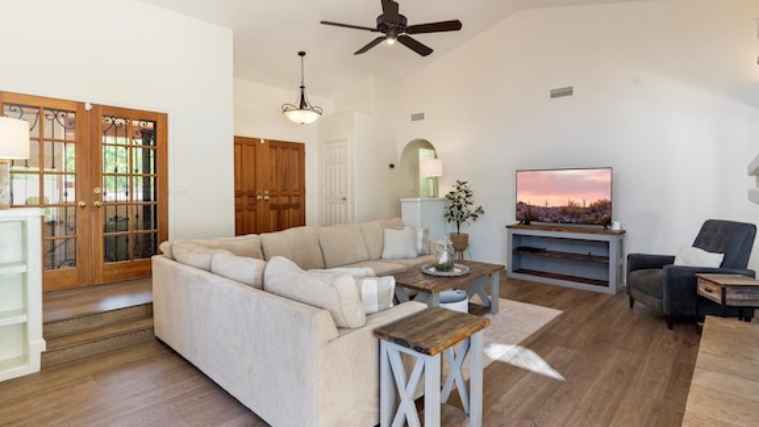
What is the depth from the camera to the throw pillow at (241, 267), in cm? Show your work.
Opposite edges: (210, 261), (263, 275)
True size parallel to the image plane ≈ 34.7 cm
Size in pixels = √((263 − 210)² + (275 − 261)²) = 55 px
Focal length ≈ 390 px
Depth = focal length × true size ÷ size in pixels = 390 × 34.7 ÷ 55 = 246.1 cm
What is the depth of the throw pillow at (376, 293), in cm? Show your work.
Opposite edges: (375, 276), (375, 313)
True size parallel to the image plane ≈ 20.8 cm
Size in pixels = 313 − 276 = 37 px
Depth = focal length × true size ÷ size in pixels = 390 × 20.8 ÷ 37 = 219.2 cm
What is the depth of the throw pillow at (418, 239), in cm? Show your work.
Opposite edges: (418, 227), (425, 255)
True size parallel to the image plane ≈ 35.3 cm
Size in pixels = √((425 − 418)² + (255 − 227)²) = 29 px
Depth = focal length × true size ÷ size in pixels = 390 × 35.3 ÷ 29 = 474.7 cm
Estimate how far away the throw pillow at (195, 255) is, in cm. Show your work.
Opposite edges: (170, 247), (211, 259)
True size parallel to the image plane ≈ 32.0 cm
Size in pixels = √((211 − 170)² + (259 − 247)²) = 43 px
Depth = focal length × true size ÷ size in pixels = 390 × 32.0 ÷ 43 = 290.2 cm
